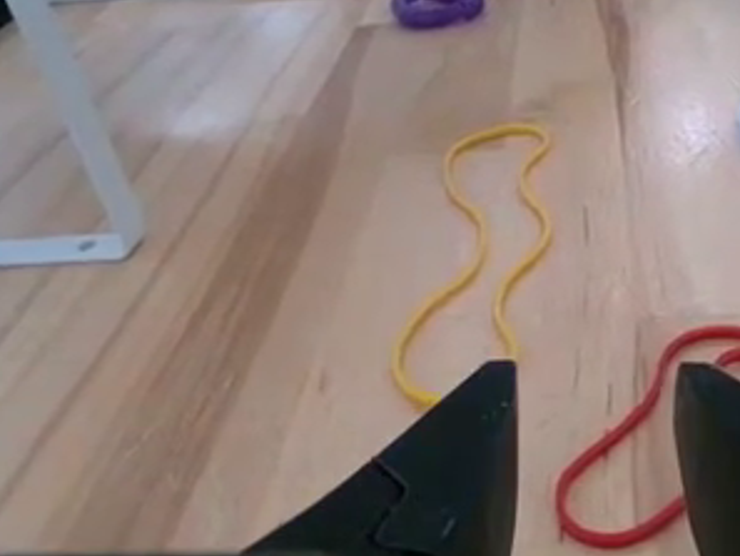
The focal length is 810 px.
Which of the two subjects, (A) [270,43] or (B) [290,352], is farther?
(A) [270,43]

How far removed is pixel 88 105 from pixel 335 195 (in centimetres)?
8.7

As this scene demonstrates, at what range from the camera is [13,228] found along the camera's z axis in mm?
343

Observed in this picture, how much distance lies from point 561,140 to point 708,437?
0.790 ft

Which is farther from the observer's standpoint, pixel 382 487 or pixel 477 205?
pixel 477 205

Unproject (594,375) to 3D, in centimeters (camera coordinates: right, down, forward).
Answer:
(6.0, 2.6, 20.8)

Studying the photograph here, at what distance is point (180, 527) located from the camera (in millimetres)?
204

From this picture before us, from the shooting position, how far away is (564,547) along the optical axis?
0.172m

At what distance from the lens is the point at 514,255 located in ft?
0.846

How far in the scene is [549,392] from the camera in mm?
208

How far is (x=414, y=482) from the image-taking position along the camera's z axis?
7.2cm

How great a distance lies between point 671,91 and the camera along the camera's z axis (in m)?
0.325

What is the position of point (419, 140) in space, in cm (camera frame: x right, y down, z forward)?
(2.2, -5.7, 33.5)

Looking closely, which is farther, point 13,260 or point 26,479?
point 13,260

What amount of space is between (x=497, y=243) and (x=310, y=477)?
0.103 metres

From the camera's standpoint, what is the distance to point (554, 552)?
0.171m

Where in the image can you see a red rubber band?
[654, 395]

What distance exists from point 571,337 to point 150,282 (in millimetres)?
147
